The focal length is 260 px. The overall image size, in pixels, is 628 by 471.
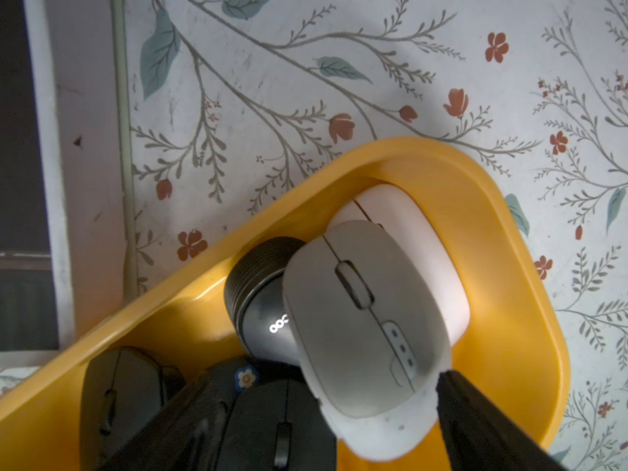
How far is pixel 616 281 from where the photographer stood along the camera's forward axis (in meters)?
0.195

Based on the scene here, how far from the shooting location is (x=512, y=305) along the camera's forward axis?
4.98 inches

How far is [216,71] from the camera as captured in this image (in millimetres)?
140

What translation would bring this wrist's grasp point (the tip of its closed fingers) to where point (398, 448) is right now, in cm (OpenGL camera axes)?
(2.6, -2.0, 0.3)

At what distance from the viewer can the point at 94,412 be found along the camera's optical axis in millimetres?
126

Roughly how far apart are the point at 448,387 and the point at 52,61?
0.555ft

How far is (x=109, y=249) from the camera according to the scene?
12.5 cm

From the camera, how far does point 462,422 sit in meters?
0.077

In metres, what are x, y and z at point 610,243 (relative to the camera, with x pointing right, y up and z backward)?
(0.225, -0.006, -0.189)

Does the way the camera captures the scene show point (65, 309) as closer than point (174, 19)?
Yes

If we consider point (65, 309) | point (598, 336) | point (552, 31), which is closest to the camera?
point (65, 309)

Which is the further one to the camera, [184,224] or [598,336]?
[598,336]

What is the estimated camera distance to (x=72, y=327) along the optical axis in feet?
0.356

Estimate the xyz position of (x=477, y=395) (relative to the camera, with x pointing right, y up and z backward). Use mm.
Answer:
(49, -45, -77)

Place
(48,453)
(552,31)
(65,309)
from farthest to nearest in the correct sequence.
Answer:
1. (552,31)
2. (48,453)
3. (65,309)

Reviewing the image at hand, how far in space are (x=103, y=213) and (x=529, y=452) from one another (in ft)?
0.541

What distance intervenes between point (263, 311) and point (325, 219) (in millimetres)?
56

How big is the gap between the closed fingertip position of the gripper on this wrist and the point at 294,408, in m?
0.033

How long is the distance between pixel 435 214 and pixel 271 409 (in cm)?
11.7

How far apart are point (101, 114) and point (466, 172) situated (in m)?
0.153

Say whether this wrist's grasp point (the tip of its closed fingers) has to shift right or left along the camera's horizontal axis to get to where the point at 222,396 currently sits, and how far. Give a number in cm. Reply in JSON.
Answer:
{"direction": "left", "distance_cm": 4.7}

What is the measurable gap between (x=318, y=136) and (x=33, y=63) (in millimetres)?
114

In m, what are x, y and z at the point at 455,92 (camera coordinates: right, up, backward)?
(0.087, 0.082, -0.158)

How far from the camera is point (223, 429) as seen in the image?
11.5cm

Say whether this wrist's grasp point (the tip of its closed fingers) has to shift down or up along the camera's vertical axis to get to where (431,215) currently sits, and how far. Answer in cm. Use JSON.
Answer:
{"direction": "up", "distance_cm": 6.0}

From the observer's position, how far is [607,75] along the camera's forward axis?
0.169 meters
